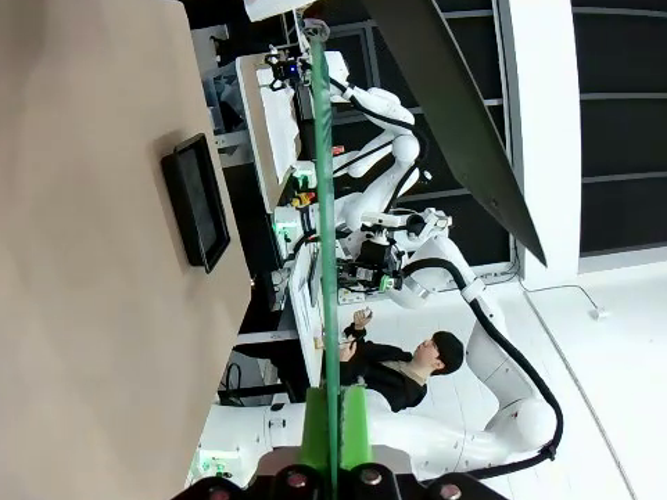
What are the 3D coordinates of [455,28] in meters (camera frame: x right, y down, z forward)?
(1.083, -2.004, 4.138)

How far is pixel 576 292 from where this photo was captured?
4.580m

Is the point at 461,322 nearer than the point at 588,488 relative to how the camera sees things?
No

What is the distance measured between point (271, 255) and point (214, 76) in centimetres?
90.9

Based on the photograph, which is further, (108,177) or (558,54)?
(558,54)

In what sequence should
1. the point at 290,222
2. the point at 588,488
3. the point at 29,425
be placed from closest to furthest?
the point at 29,425, the point at 290,222, the point at 588,488

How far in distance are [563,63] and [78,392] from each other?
15.006ft

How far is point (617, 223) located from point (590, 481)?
3.066 m

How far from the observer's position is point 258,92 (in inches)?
73.60

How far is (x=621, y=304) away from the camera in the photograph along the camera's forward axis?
425.0 cm

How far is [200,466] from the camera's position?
887mm

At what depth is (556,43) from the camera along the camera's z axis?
387.4 centimetres

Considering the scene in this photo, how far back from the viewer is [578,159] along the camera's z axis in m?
4.299

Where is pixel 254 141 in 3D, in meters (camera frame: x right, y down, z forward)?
(-0.278, -0.383, 1.736)

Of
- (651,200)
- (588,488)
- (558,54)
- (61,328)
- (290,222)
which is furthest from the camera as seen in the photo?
(651,200)

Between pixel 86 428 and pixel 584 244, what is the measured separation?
17.425ft

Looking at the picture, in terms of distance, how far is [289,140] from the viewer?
92.76 inches

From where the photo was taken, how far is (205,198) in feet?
2.581

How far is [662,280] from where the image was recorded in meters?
4.435

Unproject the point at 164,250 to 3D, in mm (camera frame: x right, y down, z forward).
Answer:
(-219, -2, 627)

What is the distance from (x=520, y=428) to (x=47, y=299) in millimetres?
826

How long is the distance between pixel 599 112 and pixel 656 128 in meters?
0.719

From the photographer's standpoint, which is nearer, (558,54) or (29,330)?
(29,330)
